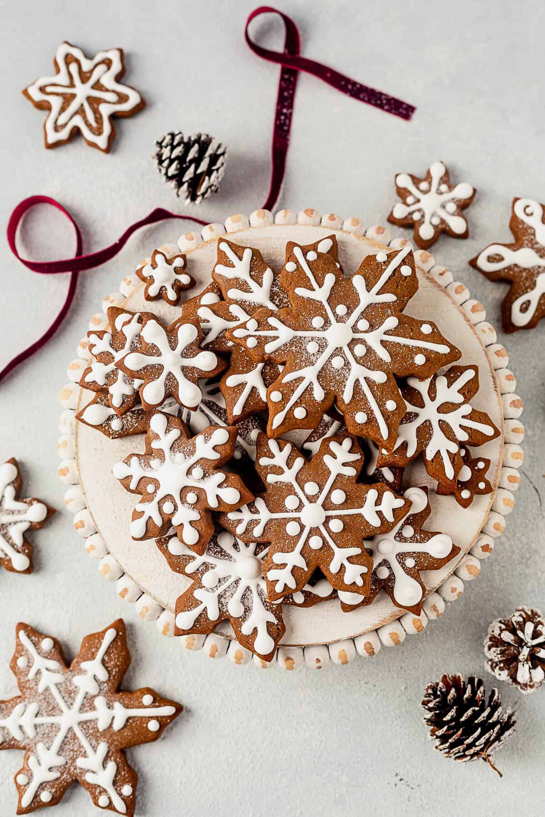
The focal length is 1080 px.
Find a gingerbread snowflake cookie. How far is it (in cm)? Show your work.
Pixel: (343, 343)
Endpoints: (268, 392), (417, 289)
Apparent size = √((417 - 268)² + (392 - 289)²) = 181 px
True size ≈ 9.6 cm
Distance = focal length × true size / apparent size = 1080 × 9.6 / 181 = 57.3 cm
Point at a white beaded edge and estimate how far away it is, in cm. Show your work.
Pixel: (374, 636)
Endpoints: (90, 554), (512, 377)
Apparent size = √((512 - 90)² + (554 - 377)²) = 458 px
True size ≈ 26.4 cm
Distance = focal length × true size / apparent size = 1080 × 26.4 / 458 = 62.3 cm
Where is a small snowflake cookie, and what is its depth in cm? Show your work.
Pixel: (180, 480)
Endpoints: (164, 534), (189, 431)
Apparent size = √((189 - 164)² + (534 - 431)²) = 106 px
True size ≈ 5.7 cm
Distance = focal length × true size / apparent size = 1080 × 5.7 / 106 = 58.1 cm
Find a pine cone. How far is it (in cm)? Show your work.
Pixel: (466, 718)
Endpoints: (428, 684), (498, 747)
Apparent size = √((498 - 428)² + (747 - 684)²) = 94 px
True size ≈ 5.9 cm
Distance = focal length × true size / apparent size = 1080 × 5.9 / 94 = 67.8 cm
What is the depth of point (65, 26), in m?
0.750
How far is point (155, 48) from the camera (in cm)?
74.7
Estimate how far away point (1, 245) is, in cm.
74.3
